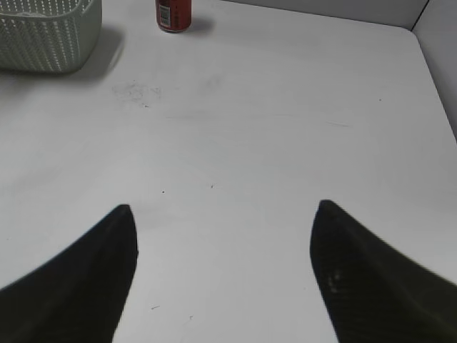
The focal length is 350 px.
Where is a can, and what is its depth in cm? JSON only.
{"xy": [173, 14], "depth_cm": 52.1}
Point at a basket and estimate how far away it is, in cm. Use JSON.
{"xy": [46, 36], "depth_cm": 40.7}
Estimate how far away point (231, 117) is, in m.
0.443
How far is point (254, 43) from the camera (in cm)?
54.7
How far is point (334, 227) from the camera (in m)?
0.100
